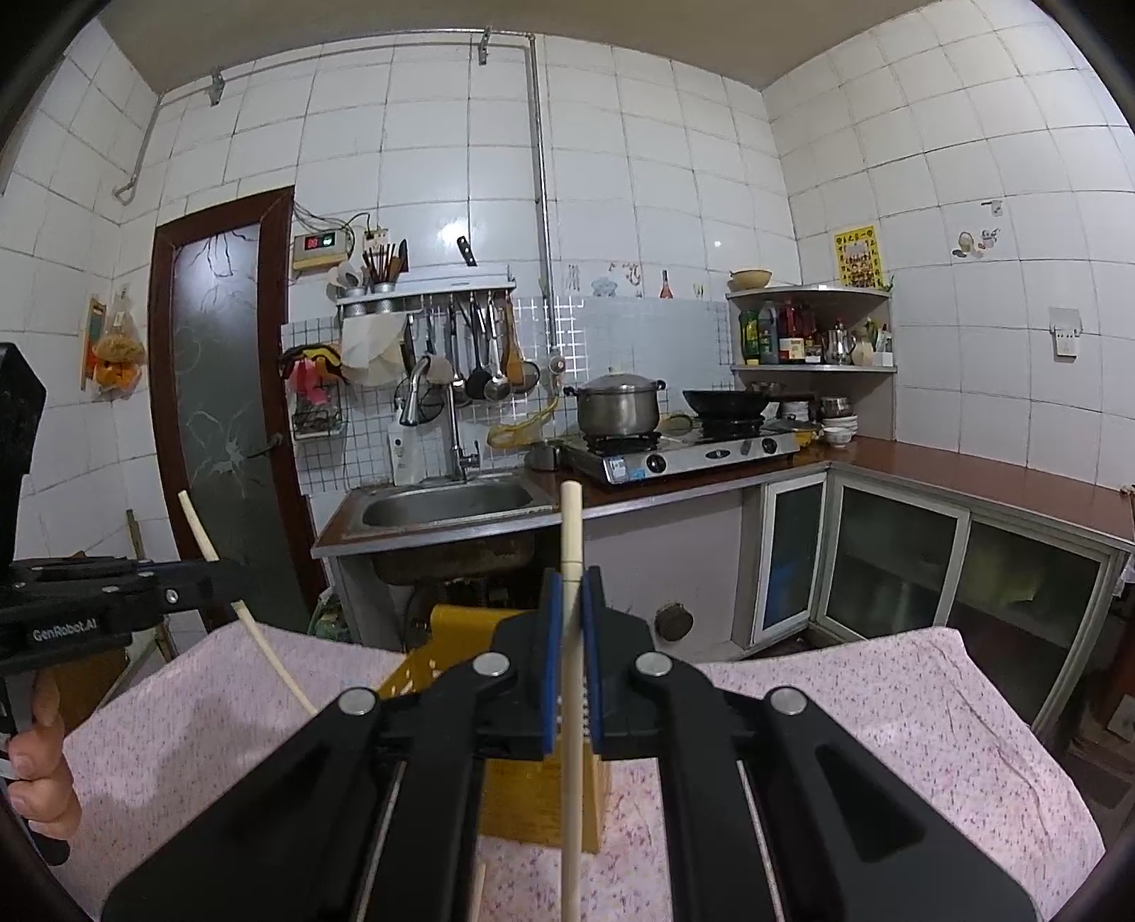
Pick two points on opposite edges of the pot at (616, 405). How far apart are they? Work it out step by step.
Actual span ≈ 17.4 cm
Edge pixels: (615, 374), (615, 436)
Span in pixels = 436 - 374 = 62 px
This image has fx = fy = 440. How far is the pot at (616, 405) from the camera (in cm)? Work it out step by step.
Depth = focal length * actual span / span in pixels = 440 * 17.4 / 62 = 123.5 cm
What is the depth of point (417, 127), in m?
1.192
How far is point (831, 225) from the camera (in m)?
1.557
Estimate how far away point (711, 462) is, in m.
1.186
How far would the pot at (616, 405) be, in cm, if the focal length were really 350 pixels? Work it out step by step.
Depth = focal length * actual span / span in pixels = 350 * 17.4 / 62 = 98.2 cm
